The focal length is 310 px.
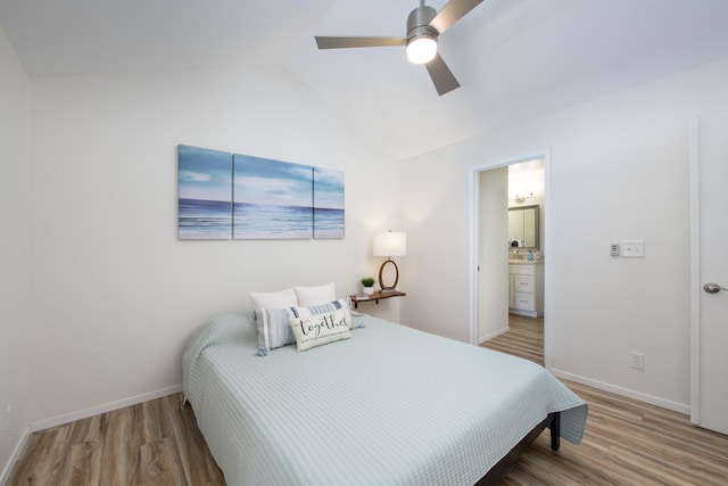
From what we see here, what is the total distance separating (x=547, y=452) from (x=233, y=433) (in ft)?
5.53

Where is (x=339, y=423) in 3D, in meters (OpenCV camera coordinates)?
(-0.10, 0.72, 1.23)

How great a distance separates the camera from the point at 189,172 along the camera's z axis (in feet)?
8.16

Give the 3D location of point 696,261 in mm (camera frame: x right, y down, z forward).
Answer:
(2140, 117, 1993)

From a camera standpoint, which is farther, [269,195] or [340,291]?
[340,291]

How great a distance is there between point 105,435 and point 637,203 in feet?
13.0

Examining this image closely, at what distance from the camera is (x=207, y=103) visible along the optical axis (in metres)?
2.61

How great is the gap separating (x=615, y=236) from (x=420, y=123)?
205 cm

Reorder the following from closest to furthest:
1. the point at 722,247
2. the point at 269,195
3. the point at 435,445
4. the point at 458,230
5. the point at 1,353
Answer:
the point at 435,445, the point at 1,353, the point at 722,247, the point at 269,195, the point at 458,230

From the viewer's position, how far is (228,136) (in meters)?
2.71

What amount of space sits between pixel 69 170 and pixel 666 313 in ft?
13.9

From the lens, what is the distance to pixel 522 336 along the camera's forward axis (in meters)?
3.85

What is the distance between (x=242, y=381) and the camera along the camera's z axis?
1.62 meters

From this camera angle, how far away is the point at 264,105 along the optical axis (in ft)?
9.56

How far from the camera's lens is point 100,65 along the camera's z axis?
2055mm

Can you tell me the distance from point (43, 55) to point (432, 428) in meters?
2.87

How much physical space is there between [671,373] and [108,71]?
4.46 metres

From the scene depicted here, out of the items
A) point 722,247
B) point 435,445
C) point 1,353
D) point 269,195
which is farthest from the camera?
point 269,195

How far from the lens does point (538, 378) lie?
5.44 feet

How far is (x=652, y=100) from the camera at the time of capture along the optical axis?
87.5 inches

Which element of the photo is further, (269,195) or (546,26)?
(269,195)

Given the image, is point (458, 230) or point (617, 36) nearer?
point (617, 36)

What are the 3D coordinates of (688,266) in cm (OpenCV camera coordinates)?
(218, 16, 208)
